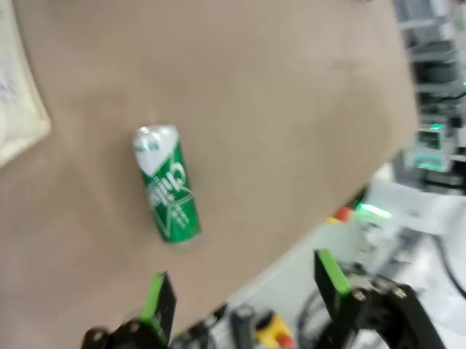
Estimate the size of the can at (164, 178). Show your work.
Real size ≈ 13.9 cm
Opposite edges: (152, 125), (180, 242)
Size in the image = √((180 − 152)² + (242 − 125)²) = 120 px
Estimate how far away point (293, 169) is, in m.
0.436
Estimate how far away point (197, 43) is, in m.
0.308
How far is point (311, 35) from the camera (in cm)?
40.4
